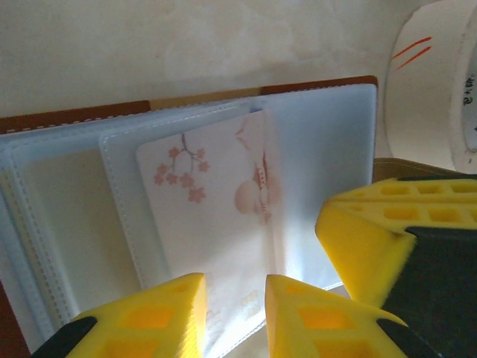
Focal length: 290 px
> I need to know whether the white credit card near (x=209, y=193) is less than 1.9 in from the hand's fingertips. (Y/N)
Y
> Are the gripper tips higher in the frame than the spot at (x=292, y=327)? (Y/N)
Y
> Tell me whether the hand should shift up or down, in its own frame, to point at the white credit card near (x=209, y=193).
up
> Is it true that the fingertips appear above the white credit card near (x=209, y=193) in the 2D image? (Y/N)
N
